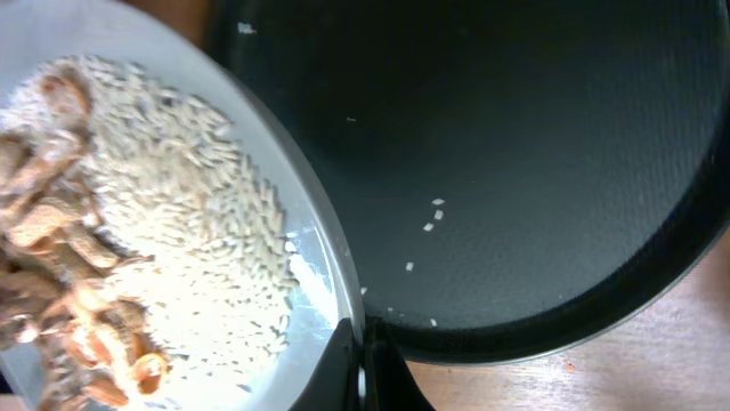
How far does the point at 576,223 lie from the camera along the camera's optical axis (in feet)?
0.864

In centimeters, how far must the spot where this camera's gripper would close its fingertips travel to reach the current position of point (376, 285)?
19.2

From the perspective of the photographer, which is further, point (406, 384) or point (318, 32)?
point (318, 32)

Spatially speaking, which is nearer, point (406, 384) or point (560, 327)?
point (406, 384)

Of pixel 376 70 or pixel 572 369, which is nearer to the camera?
pixel 376 70

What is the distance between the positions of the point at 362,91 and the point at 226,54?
0.095m

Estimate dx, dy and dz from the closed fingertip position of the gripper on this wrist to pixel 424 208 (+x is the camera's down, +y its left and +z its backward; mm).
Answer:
(-32, -43, -172)

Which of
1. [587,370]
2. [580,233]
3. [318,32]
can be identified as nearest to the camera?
[318,32]

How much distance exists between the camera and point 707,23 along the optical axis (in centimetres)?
22.8

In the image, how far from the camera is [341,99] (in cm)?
25.3

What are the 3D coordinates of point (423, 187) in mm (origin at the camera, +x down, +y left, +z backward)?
(-13, -41, -263)

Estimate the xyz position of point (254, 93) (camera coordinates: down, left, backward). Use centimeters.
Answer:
(-7.8, 7.7, -25.5)

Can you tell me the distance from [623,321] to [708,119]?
0.147 m

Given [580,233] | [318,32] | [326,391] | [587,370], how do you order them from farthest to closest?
[587,370] → [580,233] → [318,32] → [326,391]

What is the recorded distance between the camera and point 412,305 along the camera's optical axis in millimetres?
288

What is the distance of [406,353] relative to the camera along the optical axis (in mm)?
285

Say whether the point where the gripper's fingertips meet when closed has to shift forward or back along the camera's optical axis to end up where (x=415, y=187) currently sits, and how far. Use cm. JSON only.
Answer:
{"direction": "forward", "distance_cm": 16.8}

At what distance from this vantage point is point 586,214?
26.1cm

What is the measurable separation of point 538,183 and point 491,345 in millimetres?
128

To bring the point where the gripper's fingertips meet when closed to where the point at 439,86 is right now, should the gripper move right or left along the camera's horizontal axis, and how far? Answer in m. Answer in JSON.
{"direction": "right", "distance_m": 0.050}

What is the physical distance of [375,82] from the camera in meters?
0.250

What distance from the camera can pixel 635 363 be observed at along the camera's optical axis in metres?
0.291

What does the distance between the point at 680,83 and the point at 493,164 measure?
12.7cm

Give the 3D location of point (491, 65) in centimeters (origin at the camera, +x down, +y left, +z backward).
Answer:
(-9.3, -8.2, -24.3)

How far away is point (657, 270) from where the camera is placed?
0.259 metres

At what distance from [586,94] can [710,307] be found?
190 mm

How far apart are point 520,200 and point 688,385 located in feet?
0.686
